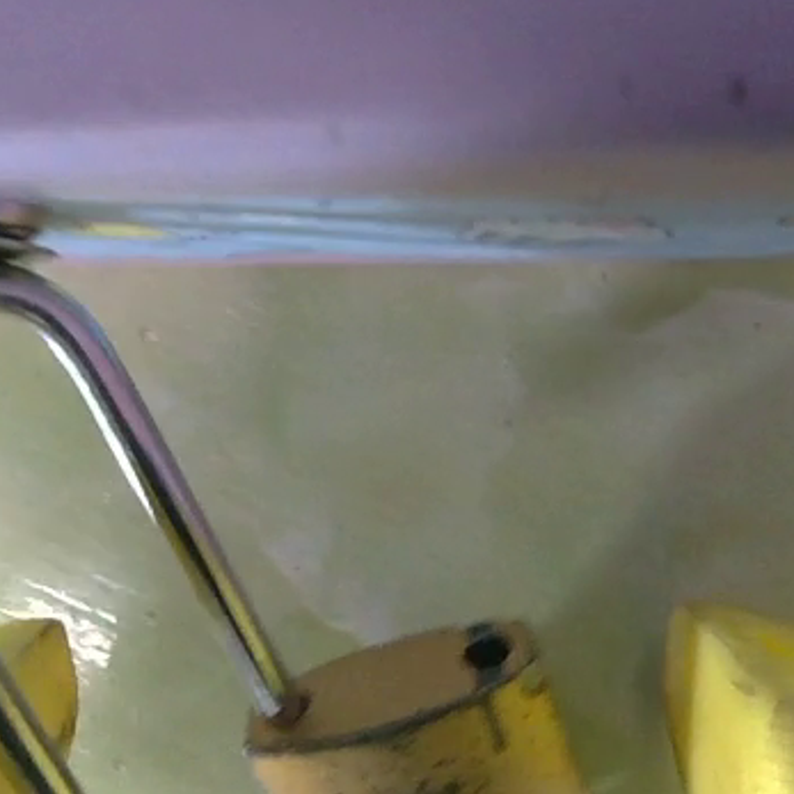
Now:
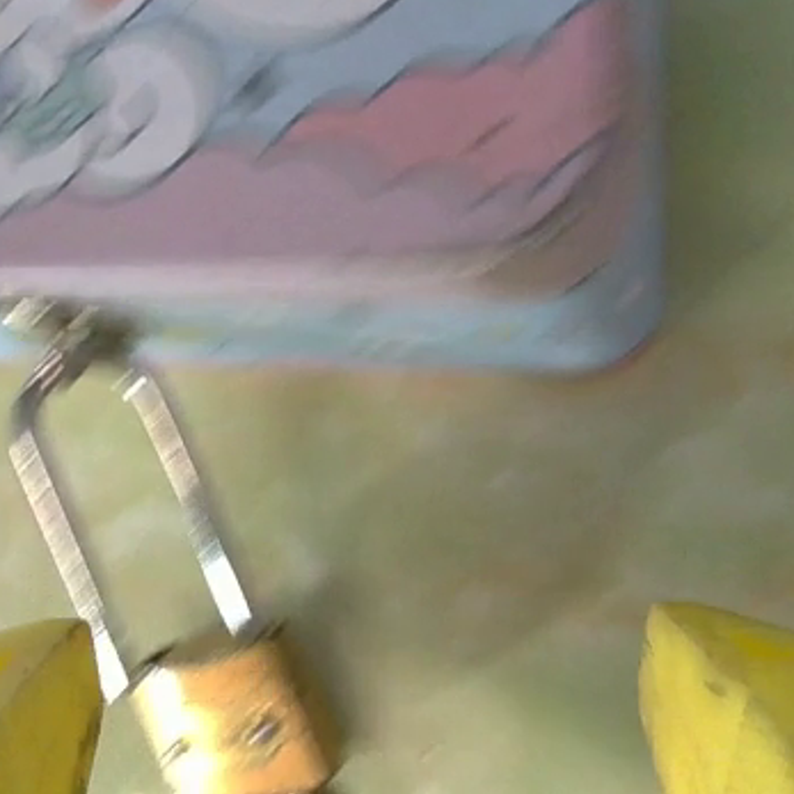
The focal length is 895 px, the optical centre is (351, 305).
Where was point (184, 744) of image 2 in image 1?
moved
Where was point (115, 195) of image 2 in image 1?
moved
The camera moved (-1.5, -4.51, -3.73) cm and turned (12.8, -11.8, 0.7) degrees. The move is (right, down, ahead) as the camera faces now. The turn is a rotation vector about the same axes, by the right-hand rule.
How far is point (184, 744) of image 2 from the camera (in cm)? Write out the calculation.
Match in image 1: it moved, so can't triangulate
Depth ≈ 14.4 cm
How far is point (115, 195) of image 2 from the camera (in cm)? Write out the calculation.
Match in image 1: it moved, so can't triangulate
Depth ≈ 10.2 cm
